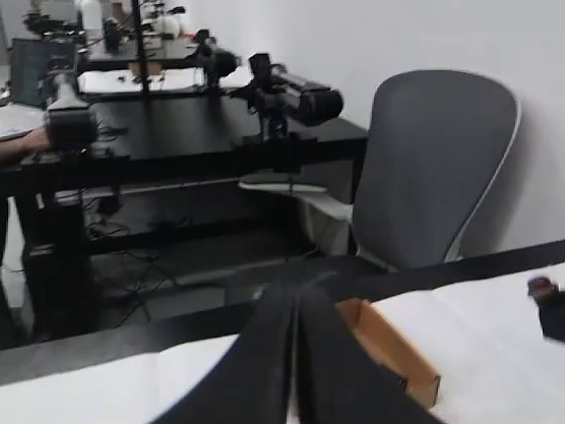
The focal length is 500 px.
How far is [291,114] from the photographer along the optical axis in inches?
51.35

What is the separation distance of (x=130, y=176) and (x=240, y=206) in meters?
1.28

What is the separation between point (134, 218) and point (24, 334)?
3.066 ft

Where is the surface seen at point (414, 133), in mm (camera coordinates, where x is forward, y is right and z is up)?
(1173, 310, 185)

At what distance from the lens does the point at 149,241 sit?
7.675ft

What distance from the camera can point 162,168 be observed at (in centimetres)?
135.8

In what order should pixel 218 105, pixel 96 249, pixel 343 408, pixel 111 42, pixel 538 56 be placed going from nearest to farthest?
pixel 343 408 < pixel 538 56 < pixel 218 105 < pixel 96 249 < pixel 111 42

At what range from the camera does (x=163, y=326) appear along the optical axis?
2.193ft

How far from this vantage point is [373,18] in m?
1.44

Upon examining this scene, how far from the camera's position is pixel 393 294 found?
73.2cm

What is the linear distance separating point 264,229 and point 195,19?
5.907ft

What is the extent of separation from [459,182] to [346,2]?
82.4cm

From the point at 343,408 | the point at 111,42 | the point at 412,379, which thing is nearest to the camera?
the point at 343,408

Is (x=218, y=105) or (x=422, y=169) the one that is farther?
(x=218, y=105)

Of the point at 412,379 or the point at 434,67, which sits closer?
the point at 412,379

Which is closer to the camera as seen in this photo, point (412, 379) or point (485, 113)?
point (412, 379)

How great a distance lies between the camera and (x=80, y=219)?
6.654 feet

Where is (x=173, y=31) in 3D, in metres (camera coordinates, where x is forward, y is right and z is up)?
(3.089, -0.678, 1.124)

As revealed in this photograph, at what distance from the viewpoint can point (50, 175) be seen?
1.27 m

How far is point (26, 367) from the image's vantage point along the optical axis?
60.4 centimetres

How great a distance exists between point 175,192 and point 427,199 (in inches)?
76.12

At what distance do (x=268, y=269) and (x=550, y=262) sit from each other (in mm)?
746

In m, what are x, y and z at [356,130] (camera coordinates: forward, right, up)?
(1.583, 0.235, 0.259)
